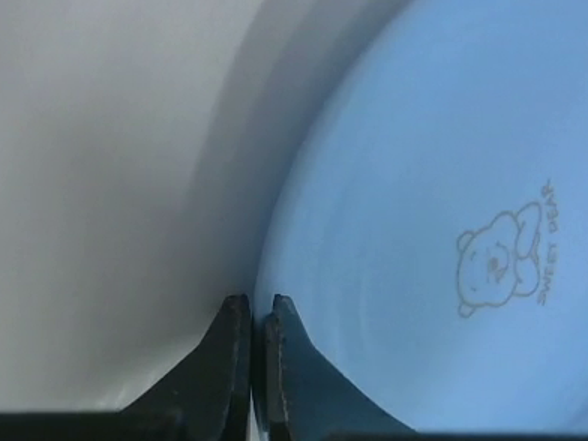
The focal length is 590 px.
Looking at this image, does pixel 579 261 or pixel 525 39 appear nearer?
pixel 525 39

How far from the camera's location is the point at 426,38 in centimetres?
15.0

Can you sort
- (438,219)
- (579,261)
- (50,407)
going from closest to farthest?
(50,407) → (438,219) → (579,261)

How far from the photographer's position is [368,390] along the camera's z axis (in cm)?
17.5

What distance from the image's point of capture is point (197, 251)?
13.8 centimetres

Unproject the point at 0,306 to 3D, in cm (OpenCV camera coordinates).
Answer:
(-5.8, 1.7, 11.2)

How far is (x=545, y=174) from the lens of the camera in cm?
18.9

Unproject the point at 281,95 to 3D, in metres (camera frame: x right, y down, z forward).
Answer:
(-0.003, -0.030, 0.142)

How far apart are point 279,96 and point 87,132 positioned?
0.158 ft

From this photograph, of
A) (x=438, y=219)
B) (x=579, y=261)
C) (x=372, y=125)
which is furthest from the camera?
(x=579, y=261)

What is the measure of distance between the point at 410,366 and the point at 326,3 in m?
0.109

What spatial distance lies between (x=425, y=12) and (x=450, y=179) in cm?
4.7

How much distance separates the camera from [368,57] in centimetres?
14.6

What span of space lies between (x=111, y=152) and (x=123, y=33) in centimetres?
2.4

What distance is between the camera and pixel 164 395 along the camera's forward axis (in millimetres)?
82

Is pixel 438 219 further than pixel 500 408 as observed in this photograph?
No

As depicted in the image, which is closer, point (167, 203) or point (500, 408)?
point (167, 203)

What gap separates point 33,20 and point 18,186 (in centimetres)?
3.1

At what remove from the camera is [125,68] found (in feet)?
0.380

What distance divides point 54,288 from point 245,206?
49 millimetres

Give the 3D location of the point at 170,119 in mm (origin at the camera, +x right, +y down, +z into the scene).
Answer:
(-27, -22, 125)

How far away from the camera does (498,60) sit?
164mm

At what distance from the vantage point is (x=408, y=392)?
7.33 inches
